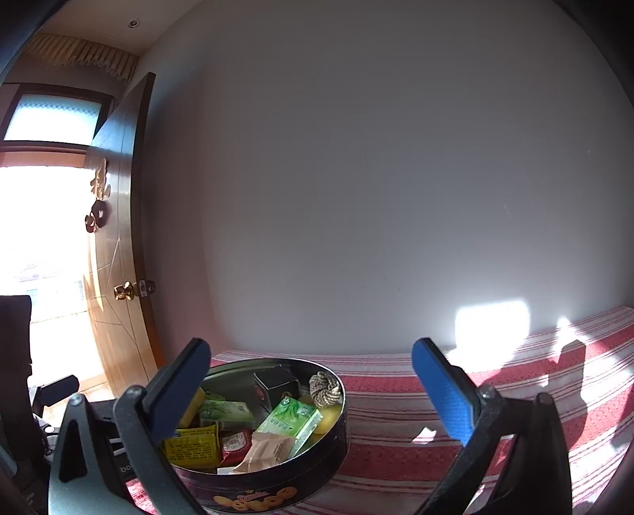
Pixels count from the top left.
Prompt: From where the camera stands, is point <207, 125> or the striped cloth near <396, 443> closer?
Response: striped cloth near <396, 443>

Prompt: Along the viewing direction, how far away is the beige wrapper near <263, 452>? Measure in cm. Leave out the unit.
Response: 18.3

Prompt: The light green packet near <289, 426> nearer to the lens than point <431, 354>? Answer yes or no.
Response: No.

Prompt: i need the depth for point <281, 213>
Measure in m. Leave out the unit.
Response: 0.564

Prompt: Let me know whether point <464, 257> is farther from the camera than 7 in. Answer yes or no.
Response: Yes.

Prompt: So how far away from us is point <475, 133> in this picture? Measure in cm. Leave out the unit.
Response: 35.5

